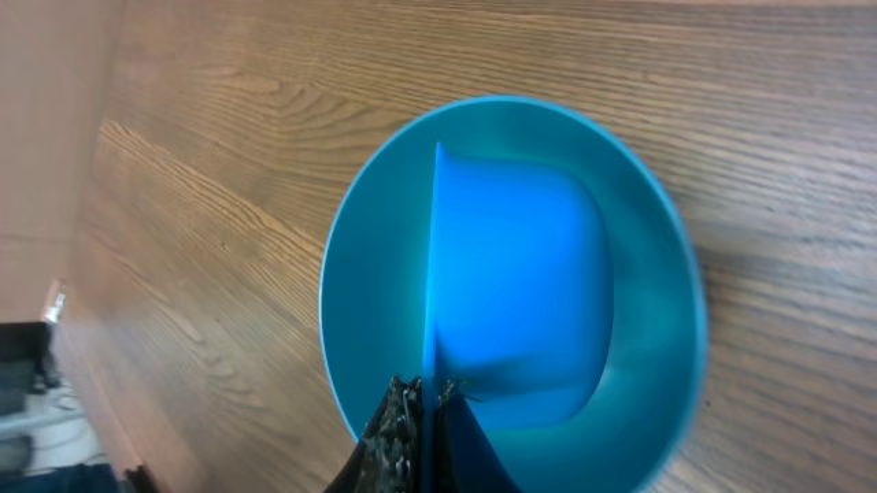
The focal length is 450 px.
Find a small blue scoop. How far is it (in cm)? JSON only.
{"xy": [518, 278], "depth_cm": 10.4}
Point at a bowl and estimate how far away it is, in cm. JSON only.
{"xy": [604, 451], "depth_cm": 16.9}
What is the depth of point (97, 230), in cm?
69.2
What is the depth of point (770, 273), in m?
0.20
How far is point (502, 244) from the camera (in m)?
0.11
